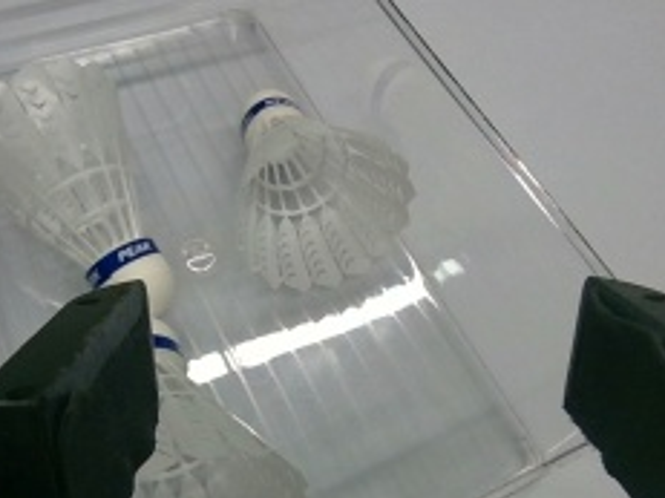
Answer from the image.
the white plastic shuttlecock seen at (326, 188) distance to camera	24.5 cm
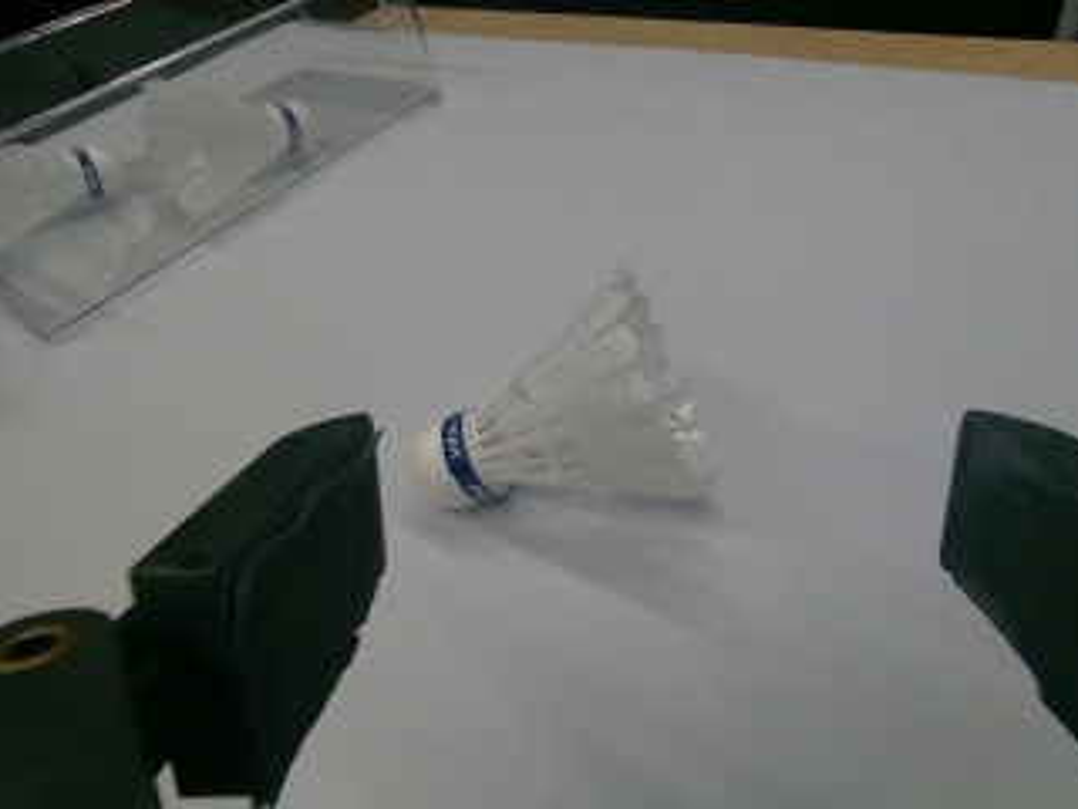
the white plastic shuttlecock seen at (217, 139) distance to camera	35.5 cm
